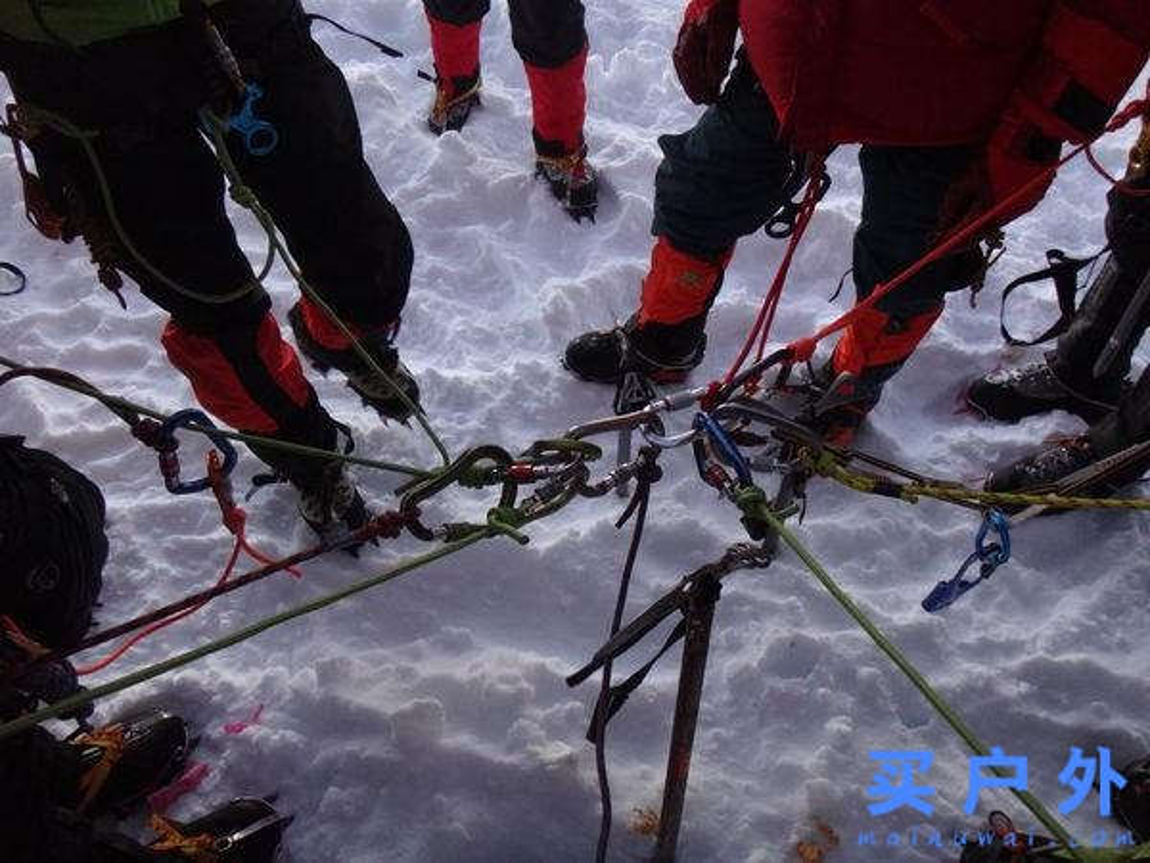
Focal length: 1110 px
distance from camera to the blue carabiner seen at (980, 557) in feet? Answer in JSON.

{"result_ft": 4.4}

What's the distance between the black climbing boot seen at (1037, 396) and the red rope seen at (926, 261) in feet? Answer in JSON.

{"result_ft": 2.5}

The red rope seen at (926, 261) — depth in feet? Answer in JSON.

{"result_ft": 4.7}

